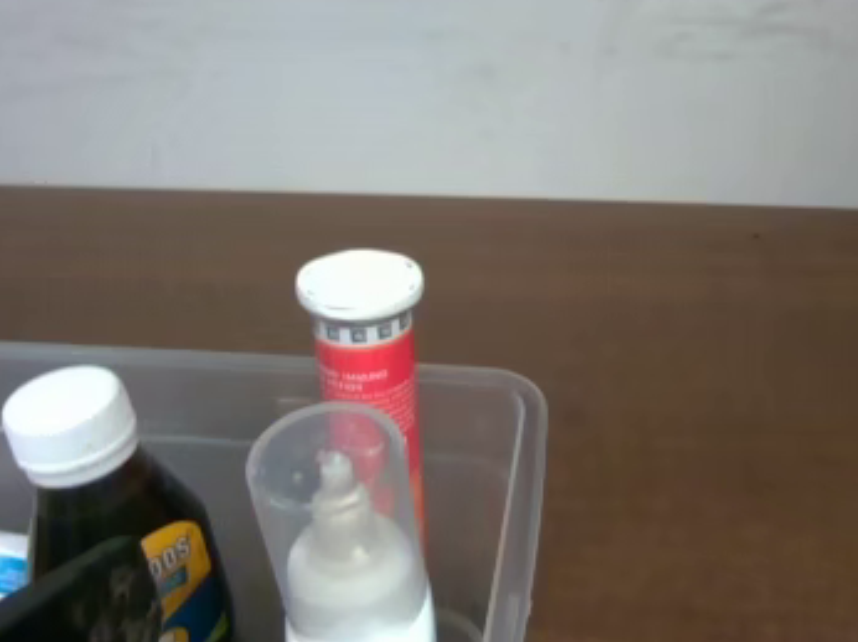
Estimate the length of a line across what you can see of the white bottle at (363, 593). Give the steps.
True size ≈ 3.1 cm
Edge pixels: (286, 597), (430, 590)
Size in pixels = √((430 − 286)² + (597 − 590)²) = 144 px
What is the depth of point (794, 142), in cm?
58.9
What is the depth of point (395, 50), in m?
0.579
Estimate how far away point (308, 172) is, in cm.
63.3
